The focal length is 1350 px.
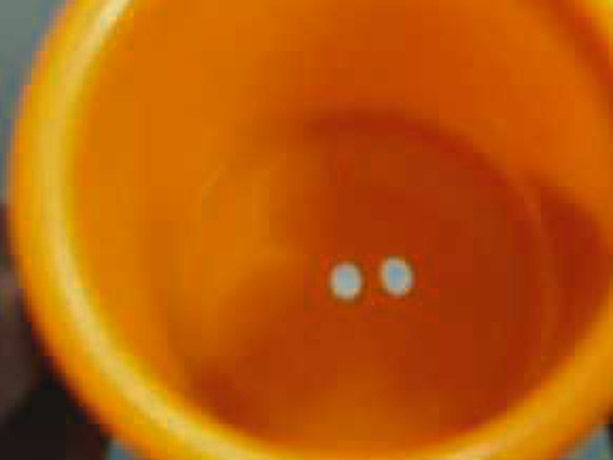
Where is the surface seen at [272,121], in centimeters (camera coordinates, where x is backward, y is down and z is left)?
(-14.6, -1.2, 0.4)

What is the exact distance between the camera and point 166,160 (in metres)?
0.133

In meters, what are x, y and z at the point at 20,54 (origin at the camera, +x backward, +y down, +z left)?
(-0.255, -0.033, 0.054)

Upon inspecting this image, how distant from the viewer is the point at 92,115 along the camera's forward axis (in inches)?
4.43

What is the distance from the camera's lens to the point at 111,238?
118mm

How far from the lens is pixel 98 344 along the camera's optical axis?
0.104 metres

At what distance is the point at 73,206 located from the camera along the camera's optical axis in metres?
0.108

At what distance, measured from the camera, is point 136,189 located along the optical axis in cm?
12.7

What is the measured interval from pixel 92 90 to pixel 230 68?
2.4 centimetres

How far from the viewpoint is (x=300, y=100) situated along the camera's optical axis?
14.4 centimetres

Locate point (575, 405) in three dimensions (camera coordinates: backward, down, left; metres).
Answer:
(-0.102, 0.013, -0.020)

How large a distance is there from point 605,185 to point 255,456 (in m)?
0.040

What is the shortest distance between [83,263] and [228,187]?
42mm

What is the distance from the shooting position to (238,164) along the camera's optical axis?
14.7 cm

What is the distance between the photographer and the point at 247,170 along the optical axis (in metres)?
0.149
